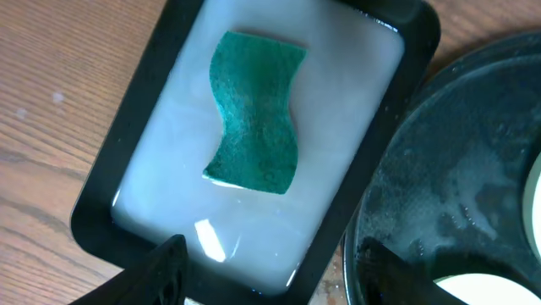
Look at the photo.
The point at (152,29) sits 23 cm from the camera.
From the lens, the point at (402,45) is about 23 cm away.
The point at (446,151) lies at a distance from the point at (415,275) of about 21 cm.
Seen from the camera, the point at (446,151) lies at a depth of 24 cm.
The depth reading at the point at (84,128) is 23 cm.
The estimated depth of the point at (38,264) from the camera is 24 cm.
